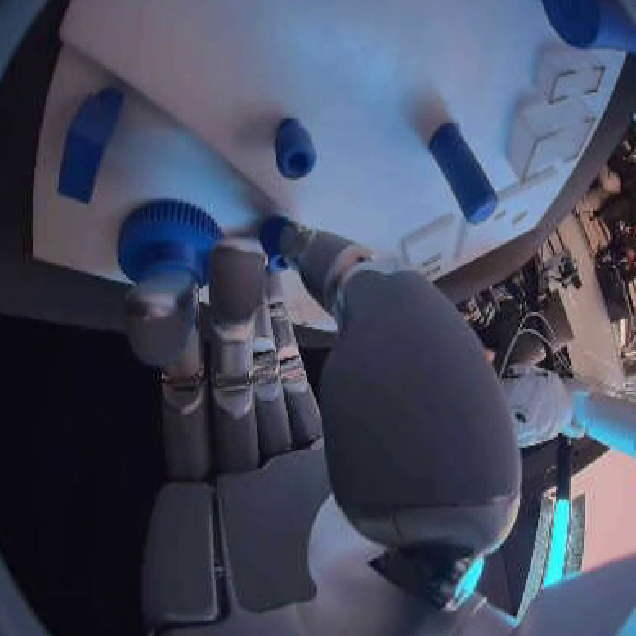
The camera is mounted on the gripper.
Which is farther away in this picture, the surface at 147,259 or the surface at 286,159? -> surface at 147,259
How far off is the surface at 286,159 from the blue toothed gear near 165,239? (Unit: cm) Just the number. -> 7.0
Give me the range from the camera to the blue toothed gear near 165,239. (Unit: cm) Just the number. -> 9.0
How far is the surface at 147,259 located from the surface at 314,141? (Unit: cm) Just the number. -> 9.0
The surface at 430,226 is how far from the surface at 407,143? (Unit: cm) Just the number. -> 10.2
